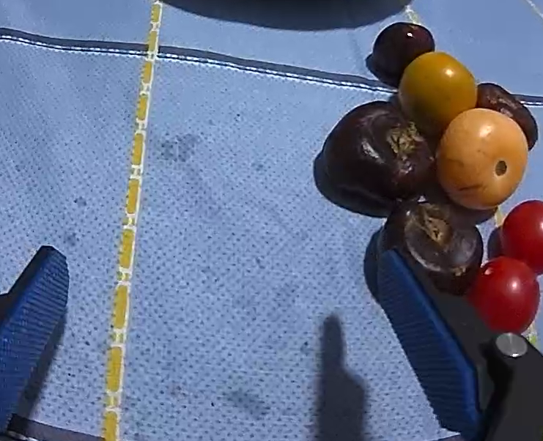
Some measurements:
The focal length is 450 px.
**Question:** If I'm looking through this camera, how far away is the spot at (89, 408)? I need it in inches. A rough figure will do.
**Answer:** ~5 inches.

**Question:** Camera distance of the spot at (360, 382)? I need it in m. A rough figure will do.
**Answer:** ~0.14 meters.

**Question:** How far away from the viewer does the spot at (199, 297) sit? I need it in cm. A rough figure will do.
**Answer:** ~15 centimeters.

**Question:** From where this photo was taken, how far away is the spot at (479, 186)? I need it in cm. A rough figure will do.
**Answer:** ~17 centimeters.

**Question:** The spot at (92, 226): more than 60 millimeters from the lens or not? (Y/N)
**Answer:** Y.

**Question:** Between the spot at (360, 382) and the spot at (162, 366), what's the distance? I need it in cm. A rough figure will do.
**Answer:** ~6 centimeters.

